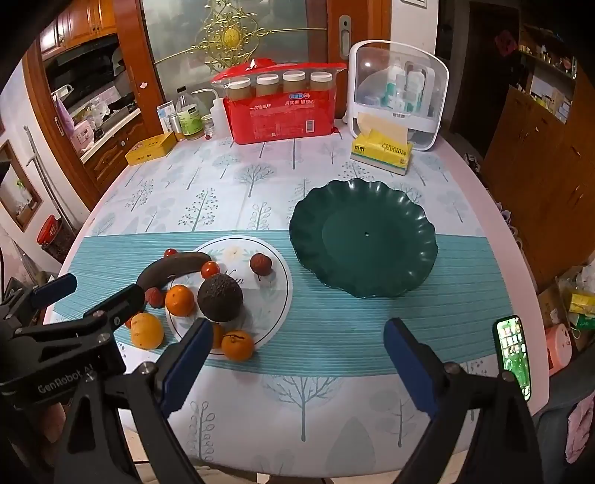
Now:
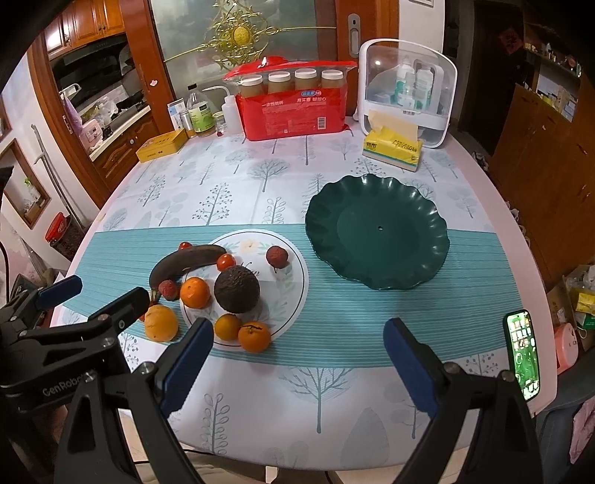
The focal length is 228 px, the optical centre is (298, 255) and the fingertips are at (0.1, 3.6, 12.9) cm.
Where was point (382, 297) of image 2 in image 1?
[367, 305]
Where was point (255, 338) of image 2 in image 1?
[238, 347]
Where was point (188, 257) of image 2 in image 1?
[173, 264]
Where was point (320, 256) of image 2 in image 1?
[304, 264]
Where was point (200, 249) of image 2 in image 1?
[185, 256]
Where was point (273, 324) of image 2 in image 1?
[256, 332]
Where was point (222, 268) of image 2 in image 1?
[206, 276]
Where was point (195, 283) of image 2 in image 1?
[179, 291]
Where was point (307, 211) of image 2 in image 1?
[292, 217]
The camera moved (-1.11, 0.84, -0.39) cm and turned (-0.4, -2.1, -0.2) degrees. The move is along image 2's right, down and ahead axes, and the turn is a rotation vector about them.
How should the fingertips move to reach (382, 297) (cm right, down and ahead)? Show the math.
In image 1: (367, 305)
Lens distortion: small
Corrected for the turn = (367, 305) rotated by (0.4, 2.1, 0.2) degrees = (376, 304)
Disparity in y = 304 − 297 = 7 px, too small to triangulate
Depth by eye ≈ 29.5 cm
Right of the camera ≈ 11.6 cm
Down from the camera ≈ 5.7 cm
Offset = (right, down, depth) − fingertips = (11.6, 5.7, 29.5) − (0.1, 3.6, 12.9) = (11.5, 2.1, 16.6) cm
Between the fingers? no
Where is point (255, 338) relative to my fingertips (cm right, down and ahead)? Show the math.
In image 1: (238, 347)
Lens distortion: small
Corrected for the turn = (238, 347) rotated by (0.4, 2.1, 0.2) degrees = (247, 344)
Disparity in x = 247 − 255 = -8 px, too small to triangulate
Depth by eye ≈ 24.8 cm
Right of the camera ≈ -4.9 cm
Down from the camera ≈ 9.6 cm
Offset = (right, down, depth) − fingertips = (-4.9, 9.6, 24.8) − (0.1, 3.6, 12.9) = (-5.0, 6.0, 11.9) cm
Between the fingers? no
